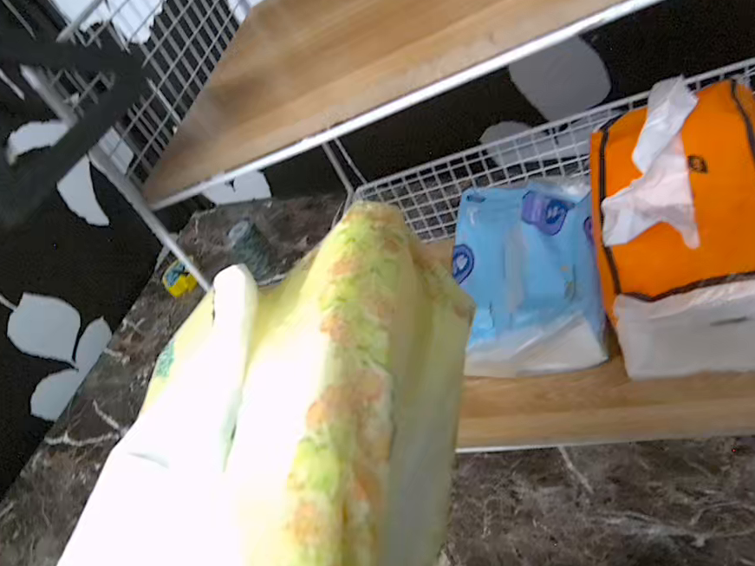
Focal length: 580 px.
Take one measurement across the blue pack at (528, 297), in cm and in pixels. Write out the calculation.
Actual span ≈ 13.5 cm
Edges: (517, 187), (536, 373)
Span in pixels = √((536 − 517)² + (373 − 187)²) = 187 px
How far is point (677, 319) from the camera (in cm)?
29.9
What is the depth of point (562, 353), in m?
0.36
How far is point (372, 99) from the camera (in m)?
0.21
